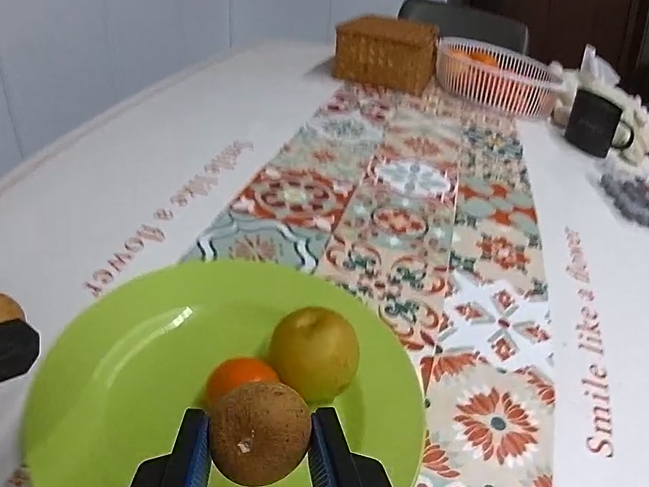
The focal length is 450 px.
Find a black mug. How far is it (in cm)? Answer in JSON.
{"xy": [595, 119], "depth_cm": 51.0}
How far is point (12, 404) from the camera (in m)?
0.247
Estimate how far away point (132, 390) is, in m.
0.253
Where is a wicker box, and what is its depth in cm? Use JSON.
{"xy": [381, 50], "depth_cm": 62.3}
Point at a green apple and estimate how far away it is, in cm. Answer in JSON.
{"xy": [316, 343], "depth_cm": 22.1}
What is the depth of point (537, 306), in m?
0.309
